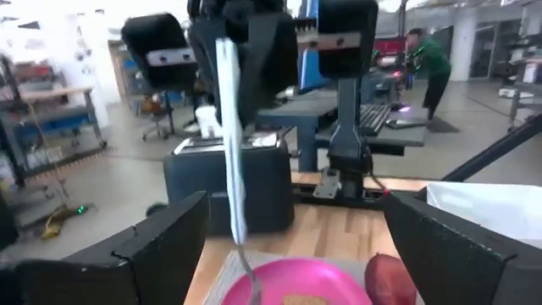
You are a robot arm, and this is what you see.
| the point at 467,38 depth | 4534 millimeters |
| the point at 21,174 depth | 2668 millimeters |
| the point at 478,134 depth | 3460 millimeters |
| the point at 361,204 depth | 609 millimeters |
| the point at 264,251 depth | 499 millimeters |
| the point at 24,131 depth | 2834 millimeters |
